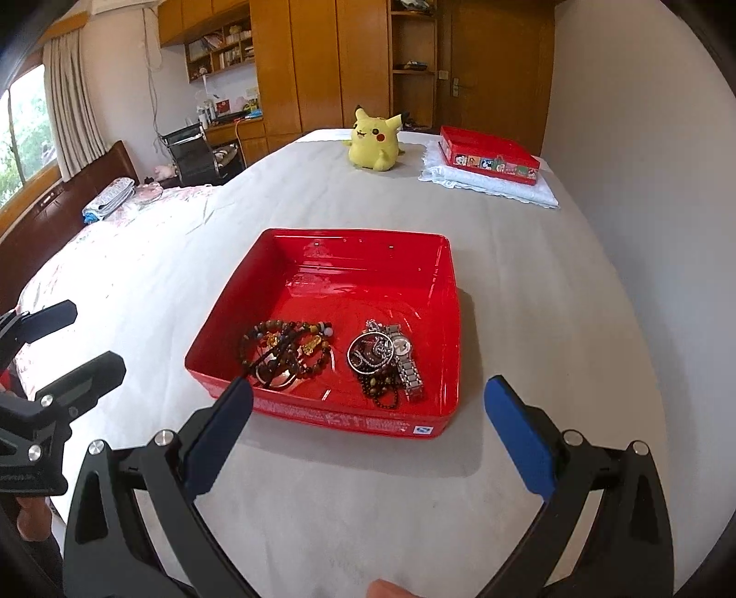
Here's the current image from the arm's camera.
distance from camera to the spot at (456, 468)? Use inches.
Around 8.4 in.
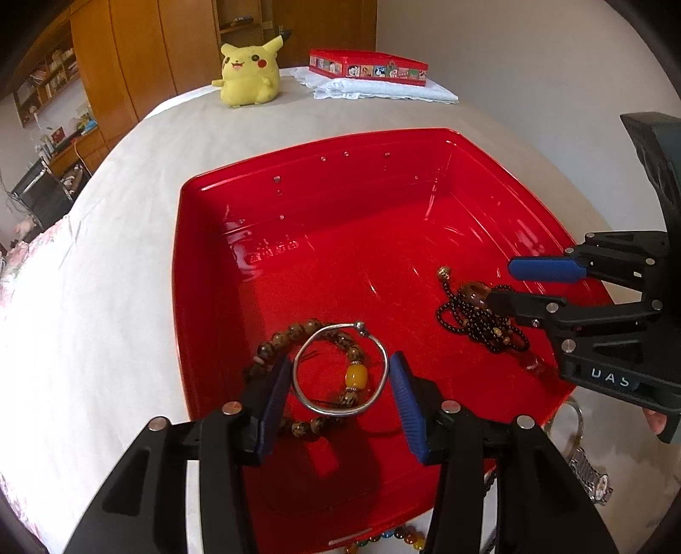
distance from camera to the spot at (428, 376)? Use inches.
Around 6.1 in.
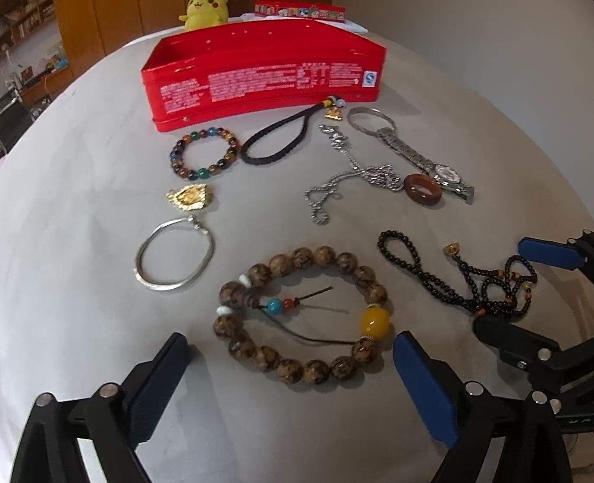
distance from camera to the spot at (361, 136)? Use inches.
Around 8.5 in.
